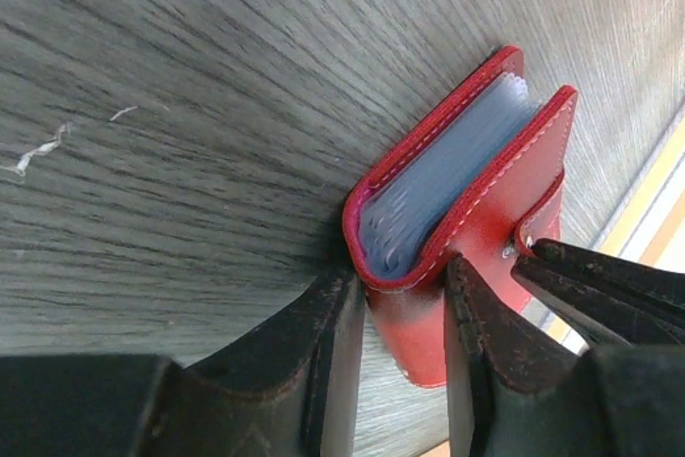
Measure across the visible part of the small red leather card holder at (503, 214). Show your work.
True size ≈ 7.0 cm
Opposite edges: (371, 311), (573, 117)
Apparent size = √((573 − 371)² + (311 − 117)²) = 280 px
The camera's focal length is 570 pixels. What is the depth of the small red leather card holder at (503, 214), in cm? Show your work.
Distance from the camera = focal length × true size ÷ apparent size = 570 × 7.0 ÷ 280 = 14.2 cm
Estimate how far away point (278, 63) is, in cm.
9.6
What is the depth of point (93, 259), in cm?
8.8
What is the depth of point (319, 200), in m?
0.126
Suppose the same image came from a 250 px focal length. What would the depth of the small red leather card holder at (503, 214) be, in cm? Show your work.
Distance from the camera = focal length × true size ÷ apparent size = 250 × 7.0 ÷ 280 = 6.2 cm
